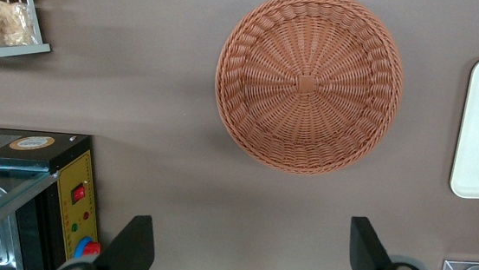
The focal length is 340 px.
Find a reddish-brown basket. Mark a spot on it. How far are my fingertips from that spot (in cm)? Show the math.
Where the fingertips would meet: at (254, 221), depth ≈ 16.3 cm
Reddish-brown basket: at (308, 76), depth ≈ 56.3 cm
Ahead = object depth - fingertip depth = 56.3 - 16.3 = 40.0 cm
Right of the fingertips ≈ 6.1 cm
Down from the fingertips ≈ -11.4 cm
Straight-line distance = √(ahead² + right² + down²) = √(40.0² + 6.1² + (-11.4)²) = 42.0 cm
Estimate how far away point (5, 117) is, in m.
0.600
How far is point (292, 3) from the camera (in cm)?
49.3
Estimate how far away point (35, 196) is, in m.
0.494
